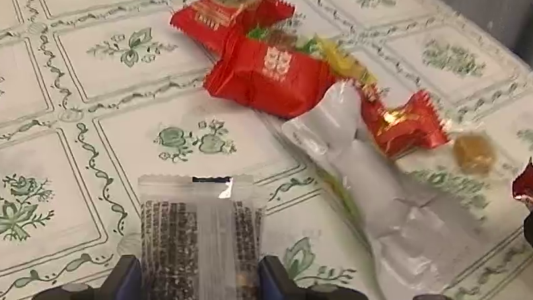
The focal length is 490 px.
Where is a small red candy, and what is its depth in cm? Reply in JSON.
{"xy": [271, 79], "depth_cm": 25.2}
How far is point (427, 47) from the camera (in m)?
0.327
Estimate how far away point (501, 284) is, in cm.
19.4
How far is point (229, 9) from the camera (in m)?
0.291
